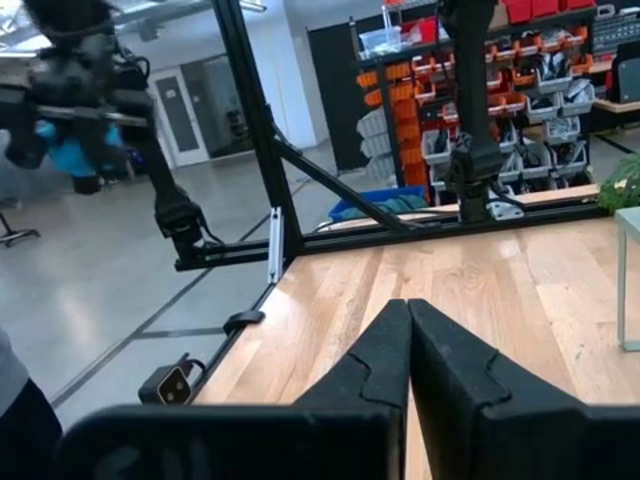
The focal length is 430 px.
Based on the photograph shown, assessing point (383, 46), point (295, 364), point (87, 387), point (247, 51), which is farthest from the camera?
point (383, 46)

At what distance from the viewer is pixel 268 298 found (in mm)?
744

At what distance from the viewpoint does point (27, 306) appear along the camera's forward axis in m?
3.466

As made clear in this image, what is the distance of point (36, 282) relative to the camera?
154.41 inches

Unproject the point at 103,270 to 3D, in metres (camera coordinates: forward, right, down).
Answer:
(3.834, -1.814, 0.255)

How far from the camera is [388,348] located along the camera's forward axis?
75mm

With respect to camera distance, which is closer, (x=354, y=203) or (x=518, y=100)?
(x=354, y=203)

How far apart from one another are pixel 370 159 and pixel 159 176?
251.2 centimetres

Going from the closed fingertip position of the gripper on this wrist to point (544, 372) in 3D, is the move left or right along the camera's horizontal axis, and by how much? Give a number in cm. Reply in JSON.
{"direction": "right", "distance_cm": 20.5}

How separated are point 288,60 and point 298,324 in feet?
15.583

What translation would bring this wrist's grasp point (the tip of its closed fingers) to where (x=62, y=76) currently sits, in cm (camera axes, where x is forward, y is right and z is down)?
(27.4, -23.4, -15.5)

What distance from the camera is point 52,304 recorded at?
3.381 meters

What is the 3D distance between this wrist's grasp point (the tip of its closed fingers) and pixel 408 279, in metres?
0.584

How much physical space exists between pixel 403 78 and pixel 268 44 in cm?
266.3

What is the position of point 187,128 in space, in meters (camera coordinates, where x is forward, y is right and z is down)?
(4.708, -1.376, -1.167)

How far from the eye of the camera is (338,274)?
76.8 centimetres

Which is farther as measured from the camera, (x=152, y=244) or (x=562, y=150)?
(x=152, y=244)

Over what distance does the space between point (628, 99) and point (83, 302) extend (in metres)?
3.653

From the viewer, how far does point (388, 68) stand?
2.777 meters

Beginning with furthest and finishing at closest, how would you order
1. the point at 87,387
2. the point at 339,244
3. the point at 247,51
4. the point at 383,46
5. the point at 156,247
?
the point at 156,247 > the point at 383,46 > the point at 87,387 > the point at 339,244 > the point at 247,51

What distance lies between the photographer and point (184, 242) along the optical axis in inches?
36.80

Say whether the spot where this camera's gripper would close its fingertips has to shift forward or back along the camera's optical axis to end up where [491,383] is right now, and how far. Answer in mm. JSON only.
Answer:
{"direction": "back", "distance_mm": 46}

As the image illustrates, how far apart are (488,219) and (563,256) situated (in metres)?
0.176

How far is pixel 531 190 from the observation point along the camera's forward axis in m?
2.381

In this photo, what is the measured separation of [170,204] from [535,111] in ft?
6.712

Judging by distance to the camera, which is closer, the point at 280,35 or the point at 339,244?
the point at 339,244

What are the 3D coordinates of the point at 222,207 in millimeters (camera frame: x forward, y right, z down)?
(3975, -861, -290)
